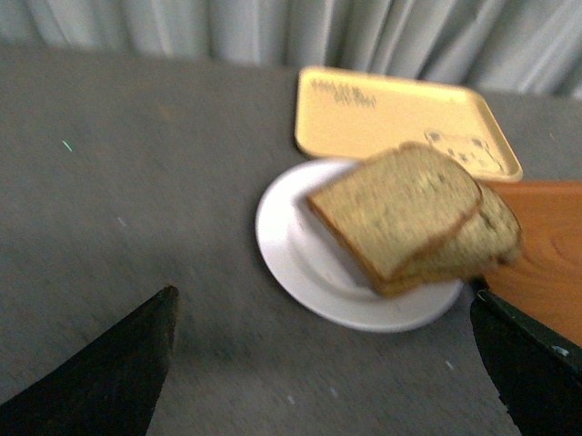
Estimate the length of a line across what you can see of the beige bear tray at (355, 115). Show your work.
Actual size: about 31.1 cm
Edge pixels: (298, 109), (504, 136)
Size in the image = sqrt((504 - 298)^2 + (136 - 109)^2) = 208 px
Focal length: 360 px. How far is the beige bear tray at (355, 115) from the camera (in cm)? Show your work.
Depth = focal length * actual size / size in the image = 360 * 31.1 / 208 = 53.8 cm
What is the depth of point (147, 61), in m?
0.58
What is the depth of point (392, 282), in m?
0.31
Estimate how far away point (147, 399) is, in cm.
8.4
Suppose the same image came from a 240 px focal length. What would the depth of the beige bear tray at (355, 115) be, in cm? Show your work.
Depth = focal length * actual size / size in the image = 240 * 31.1 / 208 = 35.9 cm
